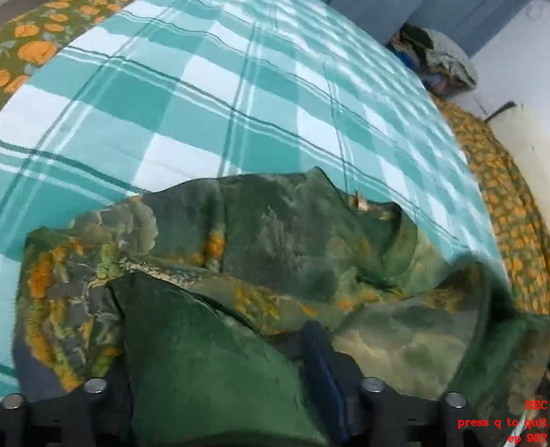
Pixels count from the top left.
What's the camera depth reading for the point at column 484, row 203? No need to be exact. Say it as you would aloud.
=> Ninety-three centimetres
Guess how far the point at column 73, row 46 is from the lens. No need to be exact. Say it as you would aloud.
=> Twenty-five centimetres
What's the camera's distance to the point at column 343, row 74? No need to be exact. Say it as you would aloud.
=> Sixty-four centimetres
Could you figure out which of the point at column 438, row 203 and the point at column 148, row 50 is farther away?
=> The point at column 438, row 203
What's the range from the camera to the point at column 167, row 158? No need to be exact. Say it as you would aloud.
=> Twenty-six centimetres
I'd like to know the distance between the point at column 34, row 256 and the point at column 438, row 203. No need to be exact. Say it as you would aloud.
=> Sixty-eight centimetres
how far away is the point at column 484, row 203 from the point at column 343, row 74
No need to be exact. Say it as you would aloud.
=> Seventy-five centimetres
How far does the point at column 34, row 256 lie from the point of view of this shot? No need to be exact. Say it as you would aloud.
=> Fourteen centimetres
